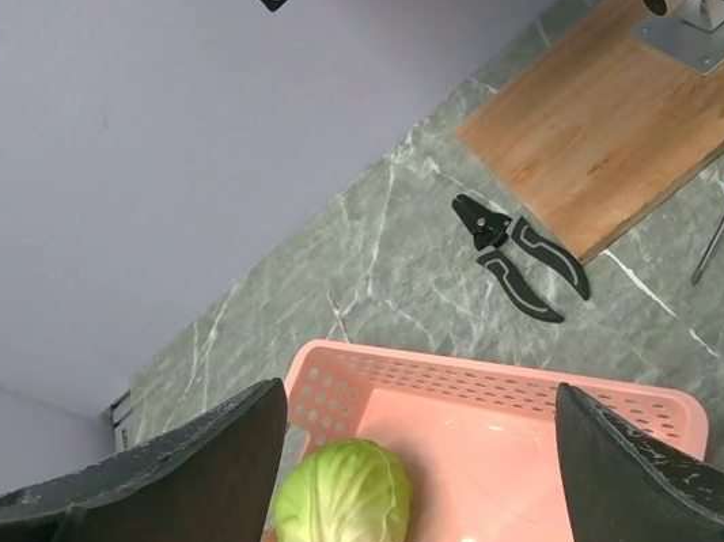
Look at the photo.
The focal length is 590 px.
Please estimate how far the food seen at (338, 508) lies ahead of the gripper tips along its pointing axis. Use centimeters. 6.4 centimeters
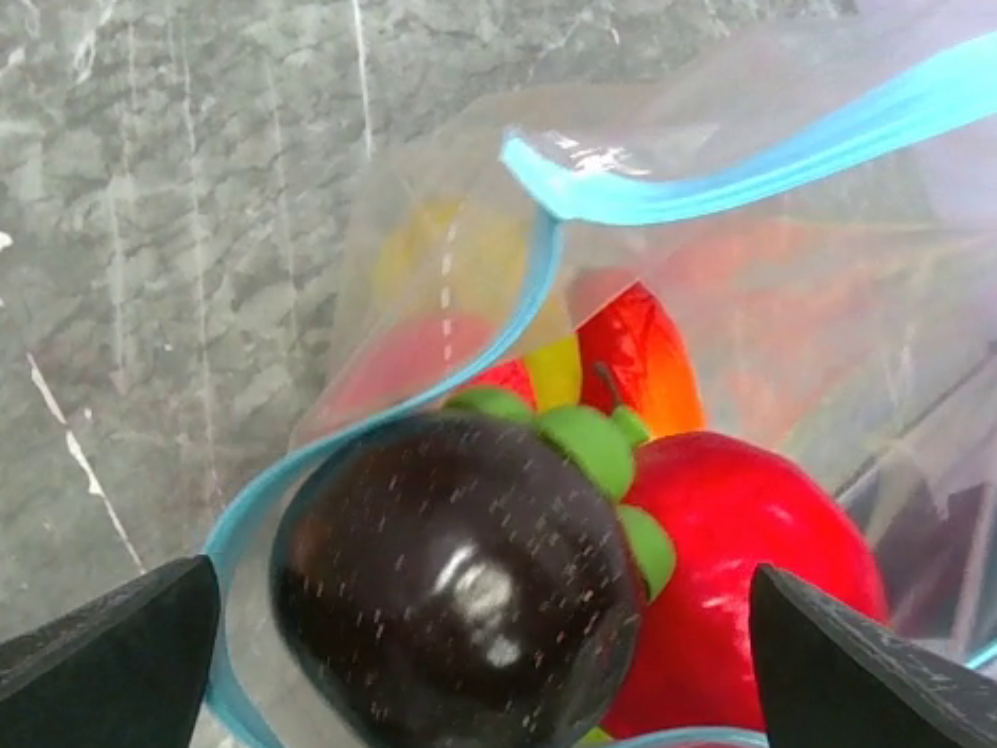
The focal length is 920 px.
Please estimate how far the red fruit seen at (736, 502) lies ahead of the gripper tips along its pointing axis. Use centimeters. 2.7 centimeters
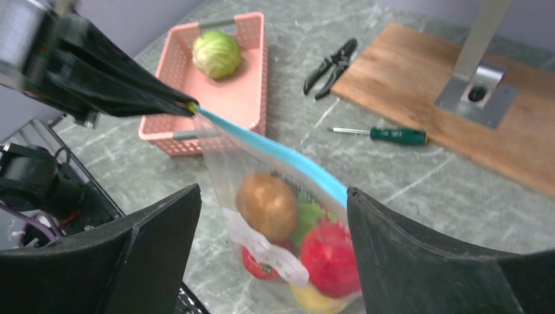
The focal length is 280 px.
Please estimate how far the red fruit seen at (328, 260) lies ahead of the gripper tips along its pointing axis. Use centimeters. 0.9 centimeters
